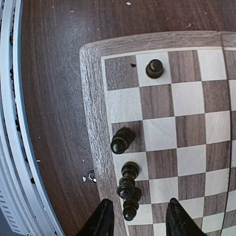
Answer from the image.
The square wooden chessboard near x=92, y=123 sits 4 inches from the gripper's fingertips.
